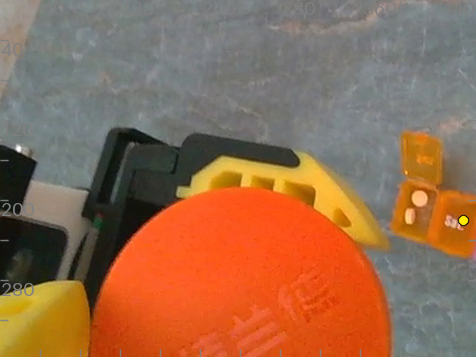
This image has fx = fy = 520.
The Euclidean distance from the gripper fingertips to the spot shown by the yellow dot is 27.2 cm.
